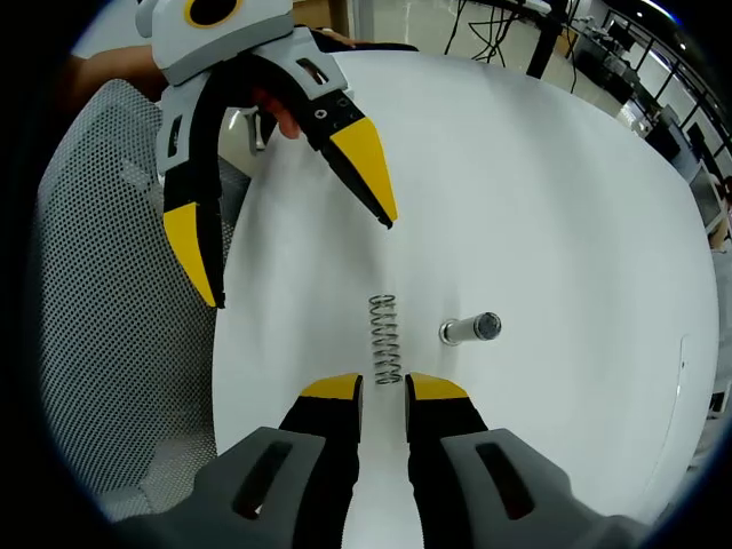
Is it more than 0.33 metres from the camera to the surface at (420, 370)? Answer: No
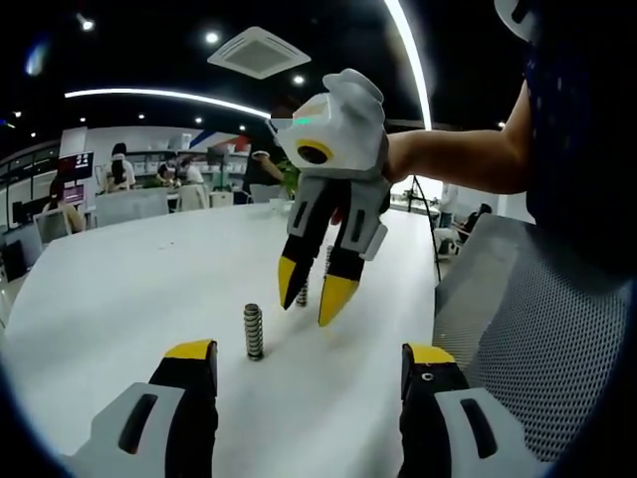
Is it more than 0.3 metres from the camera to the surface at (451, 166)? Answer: No
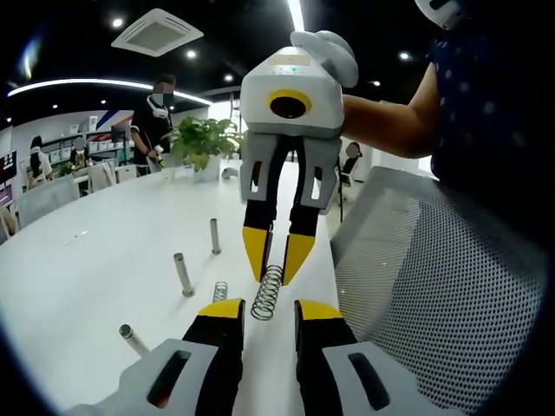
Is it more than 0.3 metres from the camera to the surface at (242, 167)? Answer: No
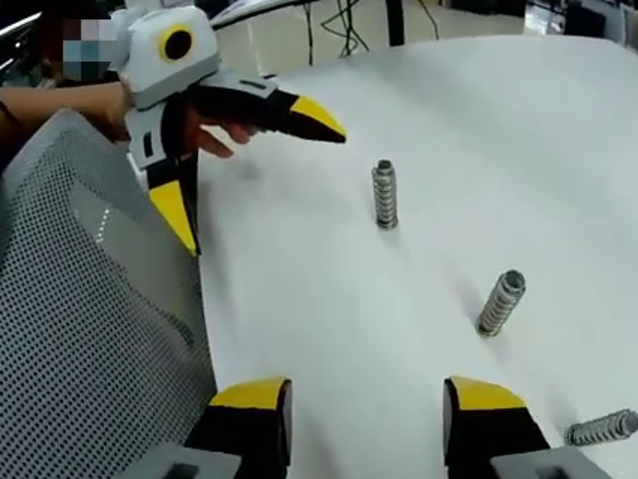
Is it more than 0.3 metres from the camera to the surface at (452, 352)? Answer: No
